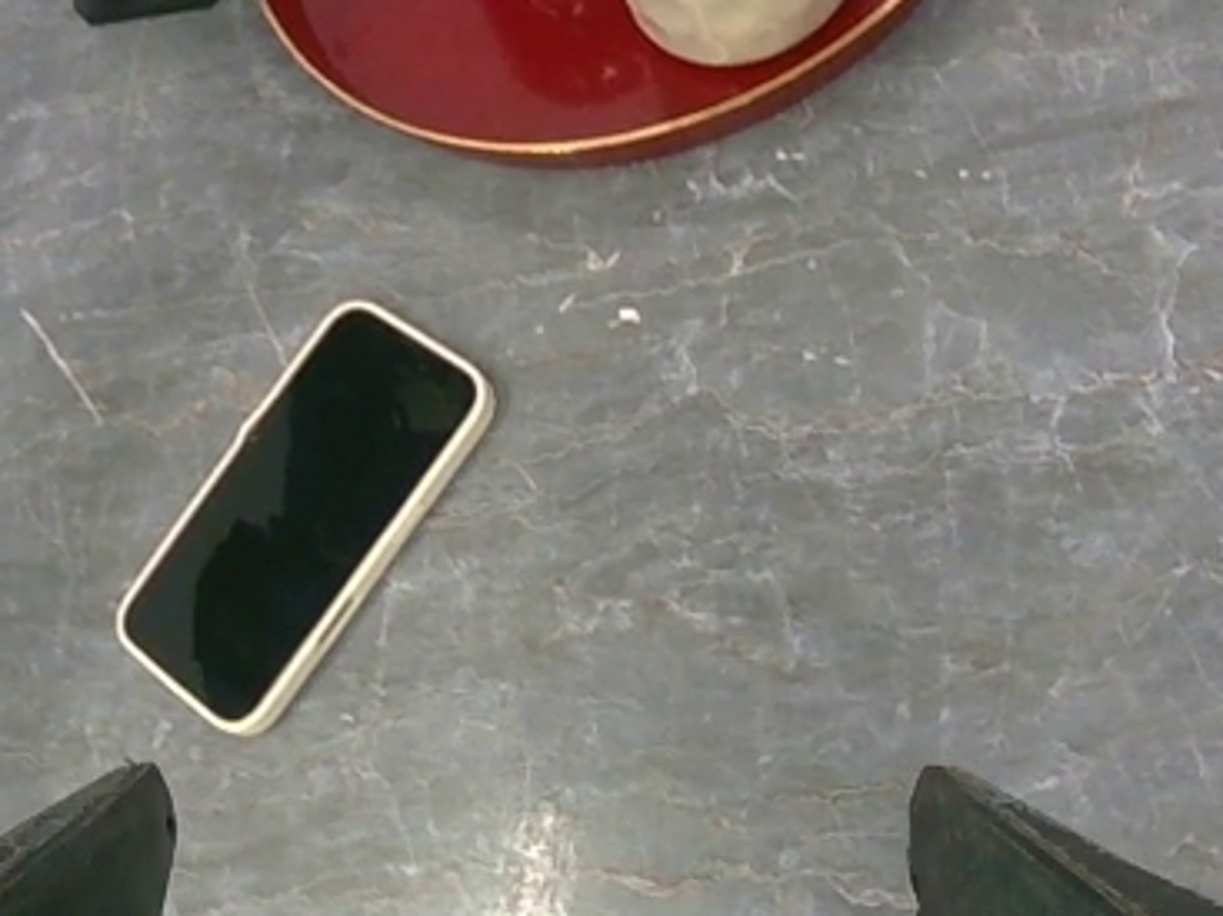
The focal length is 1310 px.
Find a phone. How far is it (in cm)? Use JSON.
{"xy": [268, 564], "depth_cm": 45.1}
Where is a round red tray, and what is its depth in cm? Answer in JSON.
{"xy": [518, 61], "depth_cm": 47.6}
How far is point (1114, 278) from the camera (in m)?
0.397
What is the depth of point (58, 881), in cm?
11.7
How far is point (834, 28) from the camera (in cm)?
43.5
